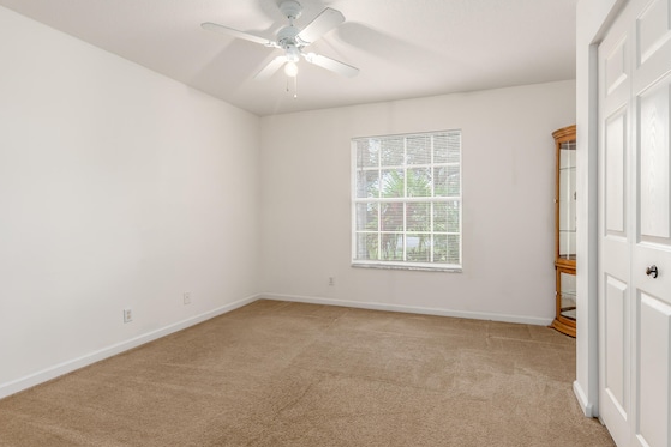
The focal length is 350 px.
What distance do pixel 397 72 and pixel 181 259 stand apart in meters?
2.96

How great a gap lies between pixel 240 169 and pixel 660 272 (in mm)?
4337

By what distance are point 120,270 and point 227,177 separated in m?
1.72

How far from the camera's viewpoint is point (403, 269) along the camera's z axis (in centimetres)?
432

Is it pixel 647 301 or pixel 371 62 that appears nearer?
pixel 647 301

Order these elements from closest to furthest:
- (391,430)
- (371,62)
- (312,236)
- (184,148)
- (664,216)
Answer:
(664,216)
(391,430)
(371,62)
(184,148)
(312,236)

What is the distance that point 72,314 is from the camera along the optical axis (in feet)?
9.30

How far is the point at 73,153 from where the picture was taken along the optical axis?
2.85 meters

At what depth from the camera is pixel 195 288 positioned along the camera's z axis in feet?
13.1

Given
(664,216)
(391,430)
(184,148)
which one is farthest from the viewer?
(184,148)

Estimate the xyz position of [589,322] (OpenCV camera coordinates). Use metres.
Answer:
(1.48, 0.58, 1.98)

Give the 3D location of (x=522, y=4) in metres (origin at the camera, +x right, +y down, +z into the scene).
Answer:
(1.25, -1.46, 2.33)

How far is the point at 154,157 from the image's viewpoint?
3.53m

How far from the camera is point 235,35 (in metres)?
2.29

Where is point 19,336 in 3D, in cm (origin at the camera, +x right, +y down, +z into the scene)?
(-218, 78, 251)

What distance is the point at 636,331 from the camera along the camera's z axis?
1480mm

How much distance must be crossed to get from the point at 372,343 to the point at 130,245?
2408 mm

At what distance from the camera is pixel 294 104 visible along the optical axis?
4534 mm

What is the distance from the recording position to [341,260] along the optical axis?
4.64m

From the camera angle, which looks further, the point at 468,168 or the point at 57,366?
the point at 468,168

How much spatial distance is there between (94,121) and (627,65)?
3.62 meters

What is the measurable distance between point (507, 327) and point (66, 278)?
403cm
